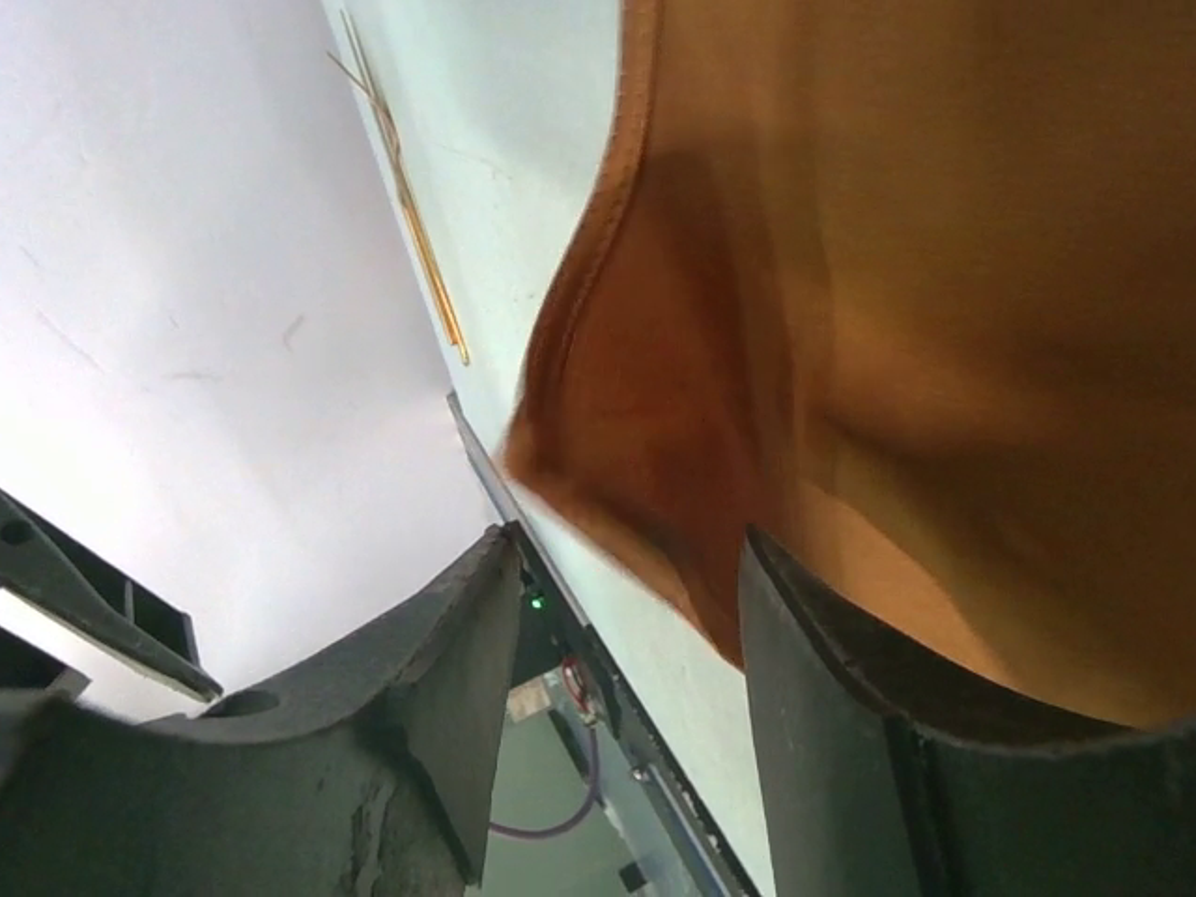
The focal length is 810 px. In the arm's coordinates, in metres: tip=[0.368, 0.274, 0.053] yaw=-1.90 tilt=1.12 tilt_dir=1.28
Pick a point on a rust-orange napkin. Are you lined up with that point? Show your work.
Rust-orange napkin: at (996, 281)
Where the gripper would land, going straight down: (771, 481)
Gap right in the picture: about 0.024 m
Gap up in the picture: about 0.068 m
Picture right, in the arm's axes = (cos(yaw), sin(yaw)) = (cos(-1.90), sin(-1.90)) = (-0.323, -0.946)
Picture up, in the arm's axes = (-sin(yaw), cos(yaw)) = (0.946, -0.323)
Move = gap right * picture right + gap up * picture up = 0.024 * (-0.323, -0.946) + 0.068 * (0.946, -0.323) = (0.057, -0.045) m
New position = tip + move = (0.368, 0.274) + (0.057, -0.045) = (0.425, 0.229) m
Length of the move = sqrt(0.057^2 + (-0.045)^2) = 0.073 m
Lined up (within 0.02 m)? 0.073 >= 0.02, so no
